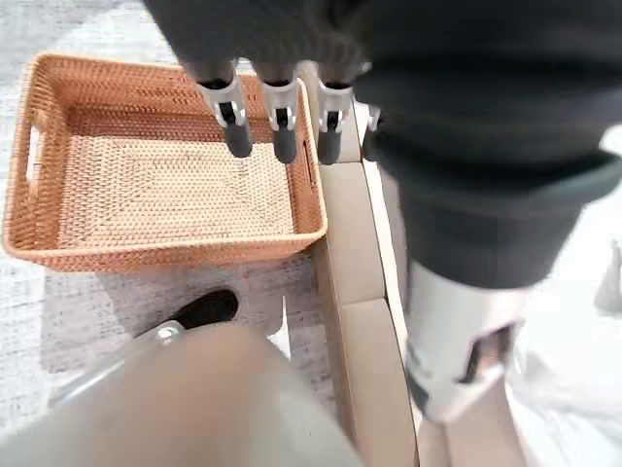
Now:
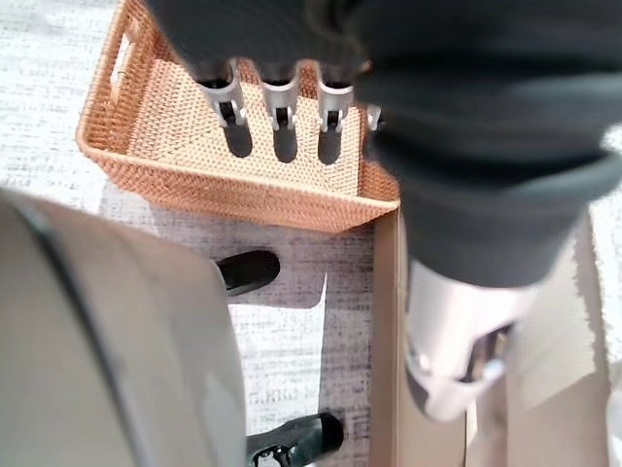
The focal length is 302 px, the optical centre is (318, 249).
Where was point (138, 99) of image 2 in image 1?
[60, 181]
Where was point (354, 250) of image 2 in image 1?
[305, 269]
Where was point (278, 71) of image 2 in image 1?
on the gripper
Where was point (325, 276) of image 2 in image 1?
[283, 300]
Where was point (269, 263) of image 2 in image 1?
[228, 301]
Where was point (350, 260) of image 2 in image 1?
[304, 279]
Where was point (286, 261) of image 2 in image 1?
[243, 294]
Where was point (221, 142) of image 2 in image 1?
[152, 203]
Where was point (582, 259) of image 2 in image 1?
hidden
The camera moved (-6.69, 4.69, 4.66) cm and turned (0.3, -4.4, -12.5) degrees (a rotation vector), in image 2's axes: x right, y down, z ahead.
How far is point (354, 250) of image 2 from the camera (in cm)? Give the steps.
In image 1: (305, 269)
Lens distortion: small
Corrected for the turn = (305, 269) rotated by (-0.3, 4.4, 12.5) degrees = (324, 270)
Disparity in x = 324 - 354 = -30 px
Pixels from centre = 324 - 318 = 6 px
Depth = (focal length · move right - pixels from centre · move ahead) / disparity = (302 · (-6.69) - 6 · 4.66) / (-30) = (-2020.38 - 27.96) / (-30) = -2048.34 / (-30) = 68.3 cm
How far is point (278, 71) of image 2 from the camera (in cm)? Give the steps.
In image 1: it moves with the camera, so can't triangulate
Depth by eye ≈ 14.0 cm
